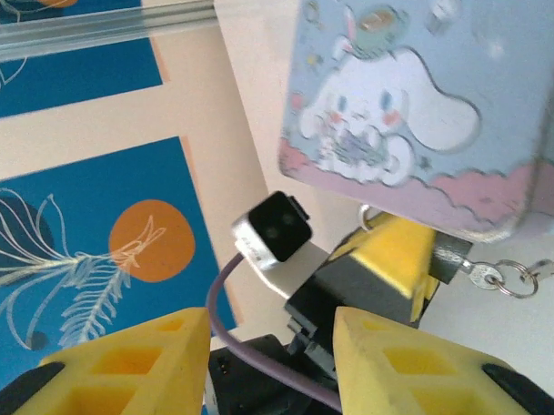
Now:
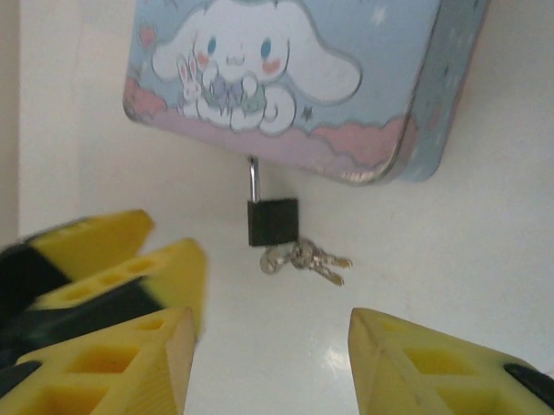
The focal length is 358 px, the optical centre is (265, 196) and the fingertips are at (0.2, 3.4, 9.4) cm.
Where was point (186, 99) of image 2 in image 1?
[322, 154]
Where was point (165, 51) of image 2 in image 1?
[308, 113]
